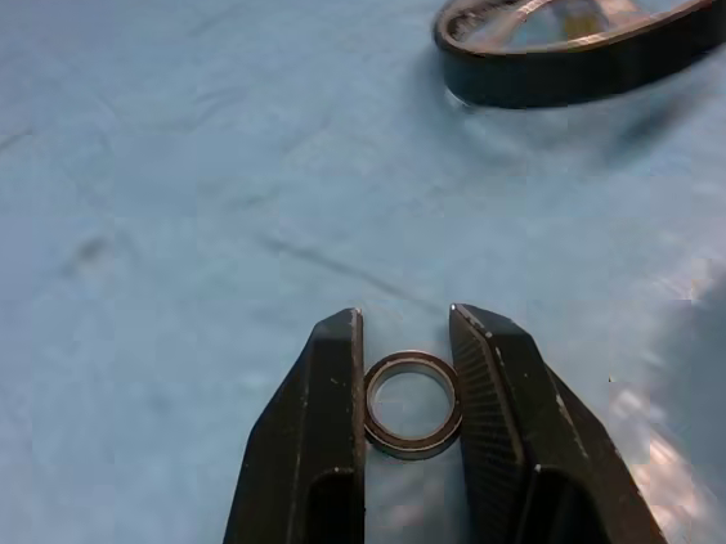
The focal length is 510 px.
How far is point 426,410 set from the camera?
0.10m

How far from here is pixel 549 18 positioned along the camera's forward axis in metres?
0.16

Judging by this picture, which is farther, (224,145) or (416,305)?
(224,145)

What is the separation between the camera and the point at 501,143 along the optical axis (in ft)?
0.46

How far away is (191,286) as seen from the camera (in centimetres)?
12.2

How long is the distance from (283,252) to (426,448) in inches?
2.33

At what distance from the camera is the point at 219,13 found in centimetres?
20.8

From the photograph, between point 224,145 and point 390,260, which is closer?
point 390,260

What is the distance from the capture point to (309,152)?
146mm

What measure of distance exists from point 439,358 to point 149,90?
0.476 ft

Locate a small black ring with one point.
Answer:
[412, 404]

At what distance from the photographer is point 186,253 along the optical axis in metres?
0.13

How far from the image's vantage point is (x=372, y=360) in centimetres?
10.3

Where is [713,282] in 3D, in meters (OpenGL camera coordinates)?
(0.074, -0.002, -0.106)

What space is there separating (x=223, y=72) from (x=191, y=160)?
0.151 ft

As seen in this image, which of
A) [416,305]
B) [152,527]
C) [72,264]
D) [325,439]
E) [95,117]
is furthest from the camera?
[95,117]

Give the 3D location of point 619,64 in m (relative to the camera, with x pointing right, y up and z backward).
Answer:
(0.062, 0.050, -0.121)

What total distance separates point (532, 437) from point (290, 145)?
0.11 m
